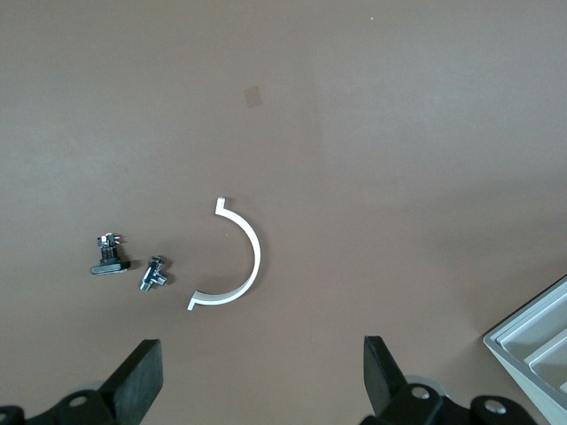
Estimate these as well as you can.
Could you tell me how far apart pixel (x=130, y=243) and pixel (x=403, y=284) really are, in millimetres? About 464 millimetres
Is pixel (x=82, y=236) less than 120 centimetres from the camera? Yes
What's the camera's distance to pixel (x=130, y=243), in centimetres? About 57 centimetres
